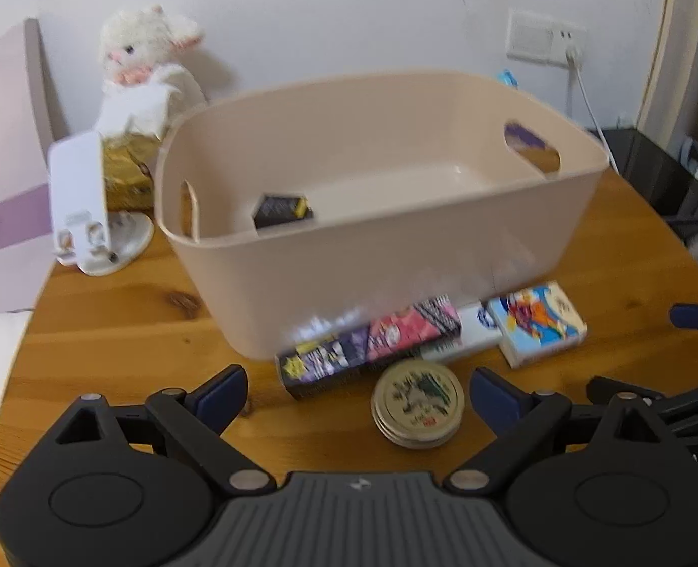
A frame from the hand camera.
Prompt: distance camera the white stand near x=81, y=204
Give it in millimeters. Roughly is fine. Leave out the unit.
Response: 268

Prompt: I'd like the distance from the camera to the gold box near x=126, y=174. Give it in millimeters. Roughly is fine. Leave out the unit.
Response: 338

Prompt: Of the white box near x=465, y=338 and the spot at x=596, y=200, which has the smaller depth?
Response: white box near x=465, y=338

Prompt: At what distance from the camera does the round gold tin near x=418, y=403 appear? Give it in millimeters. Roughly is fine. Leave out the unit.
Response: 200

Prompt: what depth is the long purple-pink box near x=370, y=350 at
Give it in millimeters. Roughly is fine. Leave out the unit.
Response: 212

